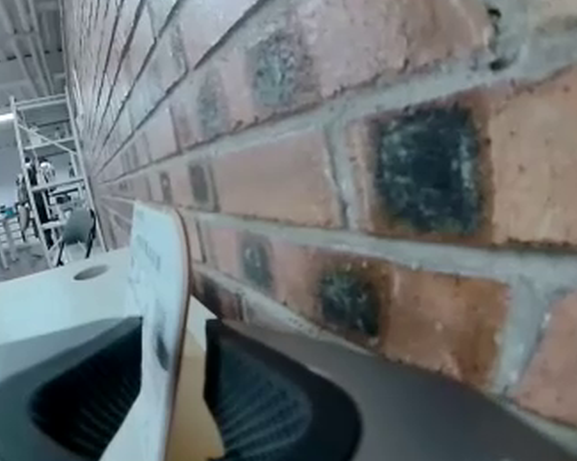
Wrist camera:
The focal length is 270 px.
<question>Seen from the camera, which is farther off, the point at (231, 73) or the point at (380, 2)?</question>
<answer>The point at (231, 73).</answer>
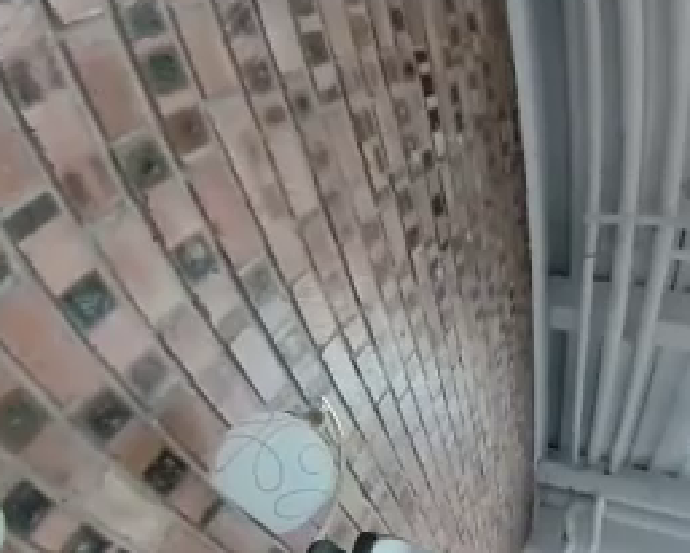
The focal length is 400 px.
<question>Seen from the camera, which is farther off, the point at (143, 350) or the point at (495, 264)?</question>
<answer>The point at (495, 264).</answer>
